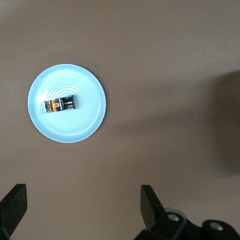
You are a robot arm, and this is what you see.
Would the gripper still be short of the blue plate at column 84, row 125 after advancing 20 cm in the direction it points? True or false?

true

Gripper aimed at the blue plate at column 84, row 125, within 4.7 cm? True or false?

true

